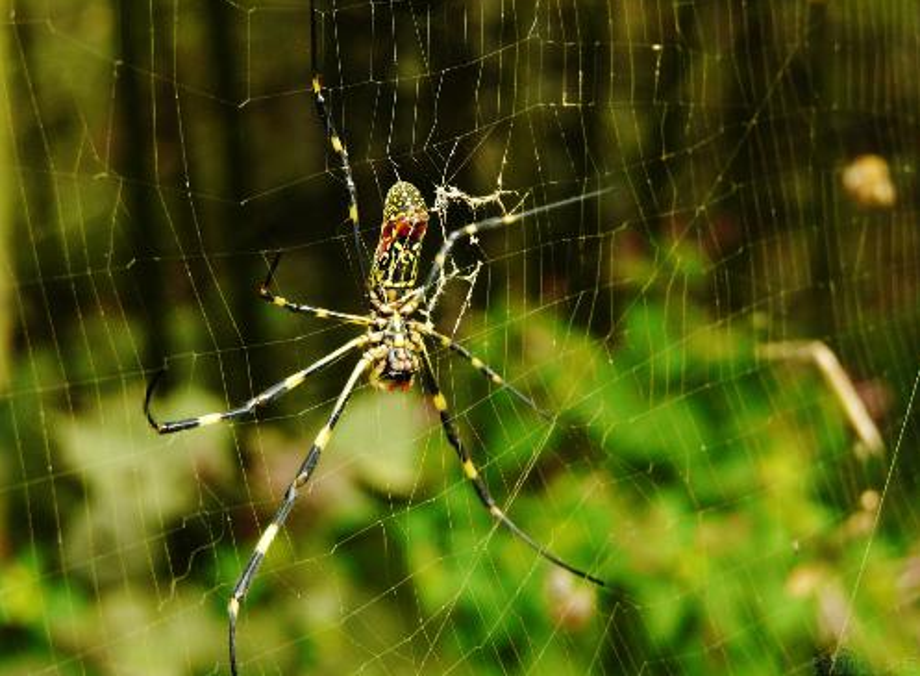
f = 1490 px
The spider seen at (378,350) sits 16 cm from the camera.
Out of point (63,376) and point (589,536), closest to the camera is point (63,376).
Between point (63,376) and the spider seen at (378,350), the distance is 3 cm.
